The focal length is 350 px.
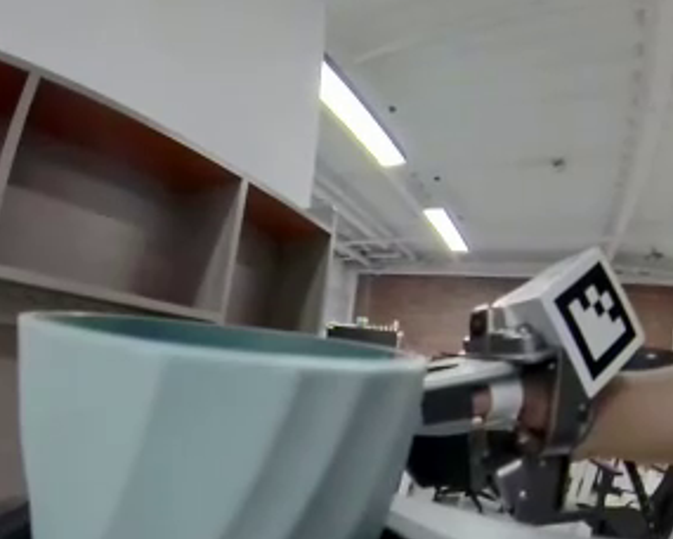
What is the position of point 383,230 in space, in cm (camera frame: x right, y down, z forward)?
(62.0, -50.9, 498.7)

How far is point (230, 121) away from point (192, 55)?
5.73 inches

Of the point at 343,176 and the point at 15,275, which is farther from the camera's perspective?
the point at 343,176

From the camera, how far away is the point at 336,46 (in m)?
2.222

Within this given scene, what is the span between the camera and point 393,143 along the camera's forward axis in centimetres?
250.1

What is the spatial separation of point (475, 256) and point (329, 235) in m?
5.205

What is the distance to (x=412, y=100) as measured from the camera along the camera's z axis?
2.700m

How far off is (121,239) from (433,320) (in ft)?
17.945

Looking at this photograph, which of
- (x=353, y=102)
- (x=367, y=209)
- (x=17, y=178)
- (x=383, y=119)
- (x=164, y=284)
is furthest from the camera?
(x=367, y=209)

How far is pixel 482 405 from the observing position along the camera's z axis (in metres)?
0.204

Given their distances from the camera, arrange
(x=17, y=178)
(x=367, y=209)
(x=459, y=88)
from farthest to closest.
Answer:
(x=367, y=209)
(x=459, y=88)
(x=17, y=178)

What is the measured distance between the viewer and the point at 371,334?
9.640 ft

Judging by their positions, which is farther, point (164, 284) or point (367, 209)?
point (367, 209)

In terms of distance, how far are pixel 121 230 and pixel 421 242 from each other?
16.629 ft

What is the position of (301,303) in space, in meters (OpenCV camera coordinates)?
(-0.068, 0.067, 0.719)

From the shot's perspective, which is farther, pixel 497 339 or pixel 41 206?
pixel 41 206

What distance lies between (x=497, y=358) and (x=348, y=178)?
3.693m

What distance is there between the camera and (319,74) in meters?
0.990

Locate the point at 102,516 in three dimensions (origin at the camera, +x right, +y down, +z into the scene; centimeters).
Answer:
(-4.0, 4.6, 4.6)

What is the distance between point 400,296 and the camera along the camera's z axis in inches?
231.01

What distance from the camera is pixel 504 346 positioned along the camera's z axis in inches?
9.39

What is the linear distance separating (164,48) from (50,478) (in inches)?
27.70

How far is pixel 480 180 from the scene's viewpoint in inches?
144.39
